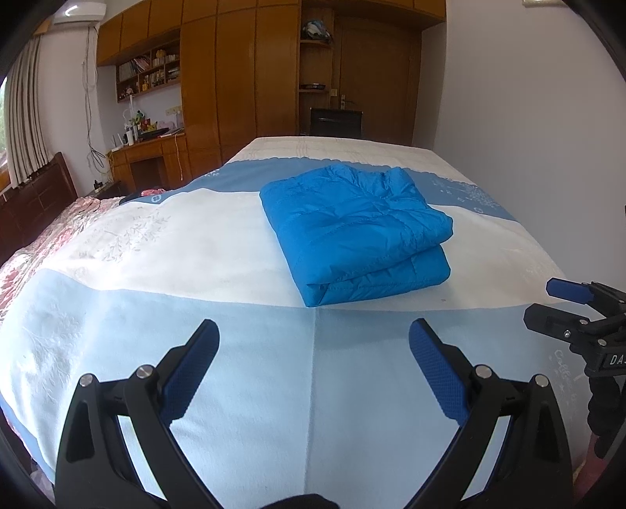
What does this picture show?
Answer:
A folded bright blue quilt lies on a bed with a white and blue striped cover, seen from behind the open black jaws of a gripper.
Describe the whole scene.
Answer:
This is a bedroom with a large bed under a pale blue and white striped cover, and a folded blue quilt rests on it. Brown wooden cabinets and shelves fill the far wall, with a curtain at the left and a plain pale wall at the right. Black gripper jaws with blue pads reach in from the bottom, and part of another similar device shows at the right edge.
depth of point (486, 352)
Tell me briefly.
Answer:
23.0 cm, roughly.
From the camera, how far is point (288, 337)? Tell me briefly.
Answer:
It's 25.8 cm away.
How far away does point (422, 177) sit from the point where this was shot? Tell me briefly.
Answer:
72.1 cm.
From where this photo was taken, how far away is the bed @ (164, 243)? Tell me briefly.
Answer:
Its depth is about 38.8 cm.
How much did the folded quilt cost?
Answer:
The photo can't tell me its price.
